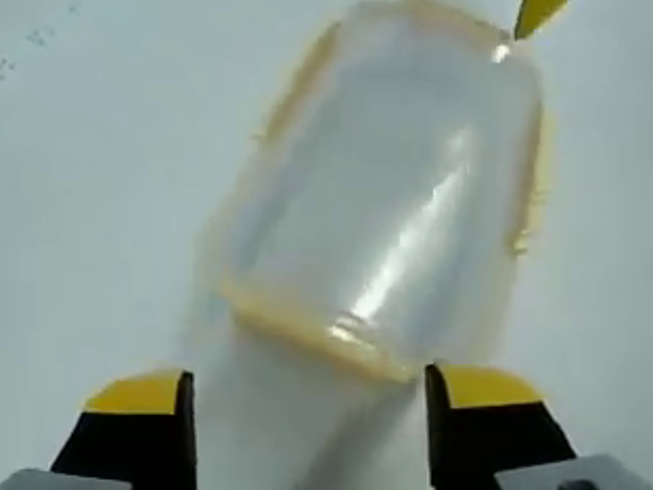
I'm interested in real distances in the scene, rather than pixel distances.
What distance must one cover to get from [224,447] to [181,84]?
0.696ft

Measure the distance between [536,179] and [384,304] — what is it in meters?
0.13

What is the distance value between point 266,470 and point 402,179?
0.17m

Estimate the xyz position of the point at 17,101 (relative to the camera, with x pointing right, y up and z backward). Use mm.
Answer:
(-214, 90, -241)

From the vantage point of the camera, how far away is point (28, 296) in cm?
19.7

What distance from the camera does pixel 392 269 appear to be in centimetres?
22.6

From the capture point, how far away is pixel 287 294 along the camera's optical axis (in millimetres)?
216

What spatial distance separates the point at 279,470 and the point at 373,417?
4.9cm

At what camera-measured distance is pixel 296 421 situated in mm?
193

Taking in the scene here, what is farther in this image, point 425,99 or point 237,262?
point 425,99

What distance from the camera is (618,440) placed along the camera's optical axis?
0.20 meters

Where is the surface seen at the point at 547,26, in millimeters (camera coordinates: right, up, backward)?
(199, 183, -323)

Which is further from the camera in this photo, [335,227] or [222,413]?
[335,227]

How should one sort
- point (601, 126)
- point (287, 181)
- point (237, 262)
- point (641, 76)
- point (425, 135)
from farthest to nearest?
point (641, 76) > point (601, 126) > point (425, 135) > point (287, 181) > point (237, 262)

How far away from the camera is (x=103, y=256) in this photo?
0.695 feet

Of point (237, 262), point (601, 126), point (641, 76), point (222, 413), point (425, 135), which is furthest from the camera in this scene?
point (641, 76)

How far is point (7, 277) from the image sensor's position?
0.652ft

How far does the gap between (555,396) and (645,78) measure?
0.31 metres

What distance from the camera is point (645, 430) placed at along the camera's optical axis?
200 millimetres

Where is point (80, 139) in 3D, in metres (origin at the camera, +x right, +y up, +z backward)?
(-0.150, 0.059, -0.236)

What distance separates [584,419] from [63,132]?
34.8 centimetres

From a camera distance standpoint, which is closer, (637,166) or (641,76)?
(637,166)

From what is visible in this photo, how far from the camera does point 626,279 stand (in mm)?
236
